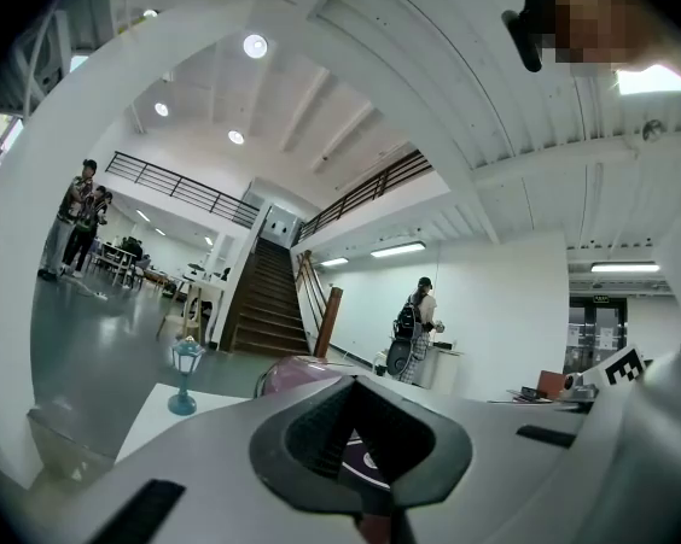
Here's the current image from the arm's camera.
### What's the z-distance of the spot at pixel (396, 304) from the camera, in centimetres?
340.7 cm

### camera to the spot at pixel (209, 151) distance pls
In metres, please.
5.255 m

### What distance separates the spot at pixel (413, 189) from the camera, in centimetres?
218.5 cm

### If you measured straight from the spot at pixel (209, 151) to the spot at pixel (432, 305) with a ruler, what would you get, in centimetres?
822.5 cm

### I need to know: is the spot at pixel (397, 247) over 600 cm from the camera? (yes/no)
no

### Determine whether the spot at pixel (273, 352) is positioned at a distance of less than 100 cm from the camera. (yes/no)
no

